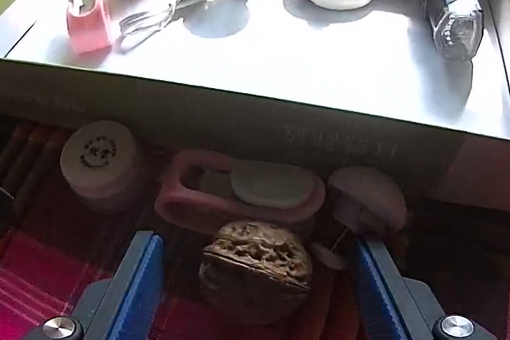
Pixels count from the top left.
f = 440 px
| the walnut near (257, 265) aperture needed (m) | 0.029 |
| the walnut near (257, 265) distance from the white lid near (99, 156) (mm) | 64 |
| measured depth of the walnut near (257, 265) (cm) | 10.5 |
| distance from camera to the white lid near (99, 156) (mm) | 135 |
